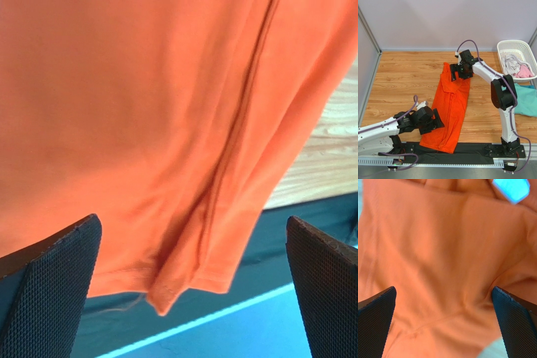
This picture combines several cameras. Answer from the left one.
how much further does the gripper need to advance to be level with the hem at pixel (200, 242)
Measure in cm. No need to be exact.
4

